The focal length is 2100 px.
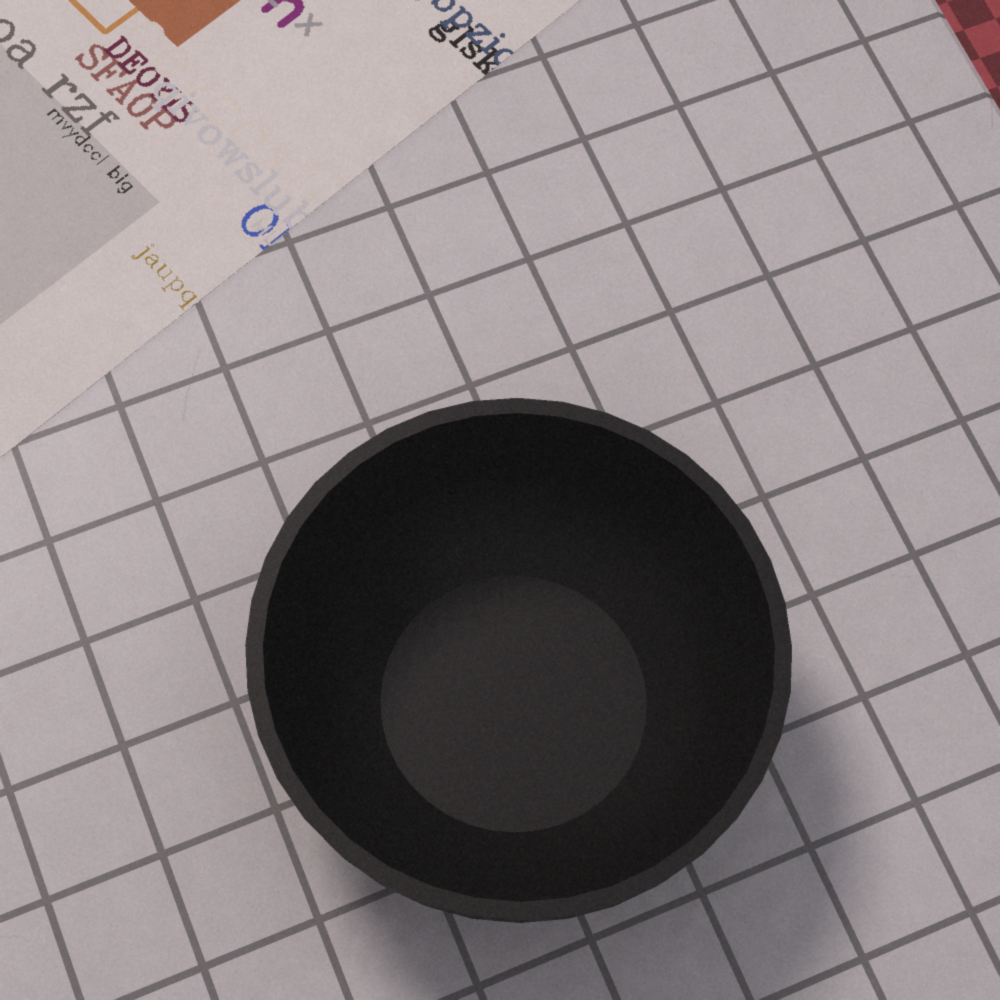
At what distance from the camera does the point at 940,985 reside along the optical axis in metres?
0.375

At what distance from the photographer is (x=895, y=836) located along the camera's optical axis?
38.6 cm

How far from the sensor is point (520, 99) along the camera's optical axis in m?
0.444

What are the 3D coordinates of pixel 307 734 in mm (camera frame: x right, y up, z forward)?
(-34, -41, 371)

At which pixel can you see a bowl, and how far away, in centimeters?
(518, 659), 39.2 centimeters

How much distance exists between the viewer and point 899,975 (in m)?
0.376

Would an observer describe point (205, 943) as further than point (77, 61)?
No

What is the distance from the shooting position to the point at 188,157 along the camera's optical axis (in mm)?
436

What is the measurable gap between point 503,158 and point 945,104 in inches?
3.75

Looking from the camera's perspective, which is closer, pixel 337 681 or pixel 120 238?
pixel 337 681

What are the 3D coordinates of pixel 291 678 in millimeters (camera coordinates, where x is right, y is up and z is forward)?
(-37, -32, 372)

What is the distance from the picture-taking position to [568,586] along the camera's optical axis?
1.306ft

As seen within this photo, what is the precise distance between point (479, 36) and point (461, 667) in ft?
0.468

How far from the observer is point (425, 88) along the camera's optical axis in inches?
17.47

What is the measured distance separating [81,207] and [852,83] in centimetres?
16.5

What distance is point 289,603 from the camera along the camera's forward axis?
37.2 centimetres

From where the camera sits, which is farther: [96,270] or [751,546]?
[96,270]

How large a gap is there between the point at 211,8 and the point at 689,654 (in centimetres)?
17.7
